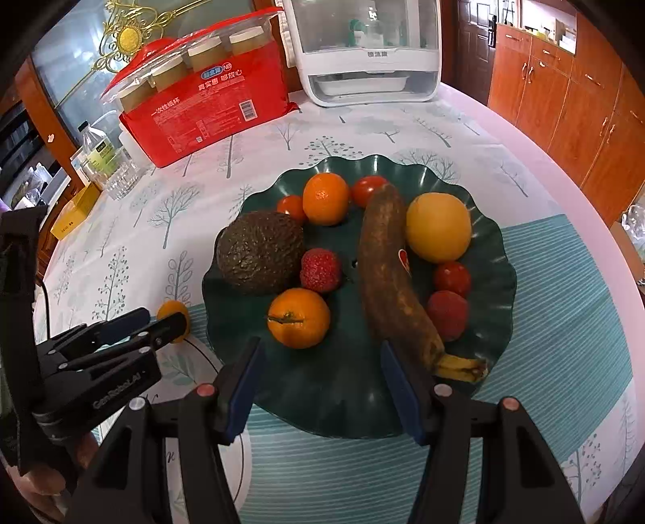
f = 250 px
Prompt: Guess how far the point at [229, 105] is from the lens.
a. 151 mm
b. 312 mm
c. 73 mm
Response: b. 312 mm

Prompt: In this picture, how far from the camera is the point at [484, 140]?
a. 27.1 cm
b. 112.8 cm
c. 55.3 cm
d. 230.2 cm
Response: a. 27.1 cm

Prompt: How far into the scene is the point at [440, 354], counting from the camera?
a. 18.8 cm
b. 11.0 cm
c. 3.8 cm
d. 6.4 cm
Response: b. 11.0 cm

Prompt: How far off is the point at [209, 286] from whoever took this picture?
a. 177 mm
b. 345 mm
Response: a. 177 mm

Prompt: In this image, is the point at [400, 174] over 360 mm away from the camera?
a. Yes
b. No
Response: b. No

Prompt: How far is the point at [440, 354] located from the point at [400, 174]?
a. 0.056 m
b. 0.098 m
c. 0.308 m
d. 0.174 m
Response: d. 0.174 m

